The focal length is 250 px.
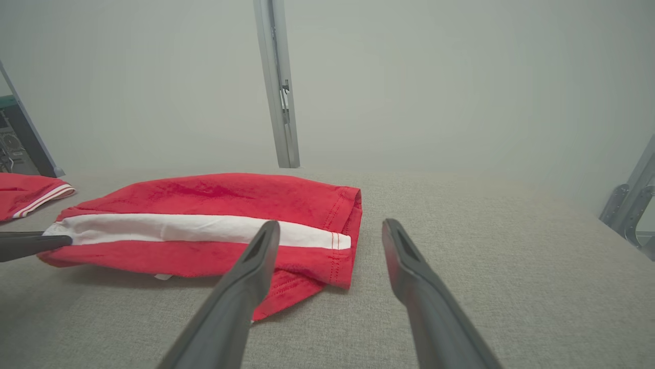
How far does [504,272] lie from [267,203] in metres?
0.239

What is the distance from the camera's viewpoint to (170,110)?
0.795m

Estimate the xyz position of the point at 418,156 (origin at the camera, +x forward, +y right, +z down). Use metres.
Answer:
(0.752, 0.271, -0.145)

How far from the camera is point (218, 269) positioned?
0.213m

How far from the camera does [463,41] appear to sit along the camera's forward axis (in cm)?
59.4

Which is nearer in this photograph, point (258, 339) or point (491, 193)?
point (258, 339)

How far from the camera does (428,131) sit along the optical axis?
712 millimetres

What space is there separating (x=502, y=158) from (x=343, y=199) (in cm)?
68.4

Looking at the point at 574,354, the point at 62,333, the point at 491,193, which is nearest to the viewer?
the point at 574,354

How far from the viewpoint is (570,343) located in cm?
17.7

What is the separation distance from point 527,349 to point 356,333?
123 mm

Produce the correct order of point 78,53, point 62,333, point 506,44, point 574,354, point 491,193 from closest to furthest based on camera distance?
point 574,354, point 62,333, point 491,193, point 506,44, point 78,53

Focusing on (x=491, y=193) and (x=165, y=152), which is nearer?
(x=491, y=193)

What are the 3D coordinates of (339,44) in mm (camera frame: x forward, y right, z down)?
(646, 28, -414)

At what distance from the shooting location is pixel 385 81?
0.669 metres

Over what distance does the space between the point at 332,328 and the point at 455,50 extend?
0.699 meters

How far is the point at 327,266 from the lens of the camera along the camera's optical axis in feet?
0.682

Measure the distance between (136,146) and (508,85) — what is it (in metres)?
1.171

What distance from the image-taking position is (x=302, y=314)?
0.202 m

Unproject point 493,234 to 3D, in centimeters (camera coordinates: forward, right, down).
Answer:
(28.7, 19.0, 3.5)

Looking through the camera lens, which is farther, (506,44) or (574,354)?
(506,44)

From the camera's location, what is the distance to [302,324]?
195mm

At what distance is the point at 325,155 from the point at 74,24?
0.844 m
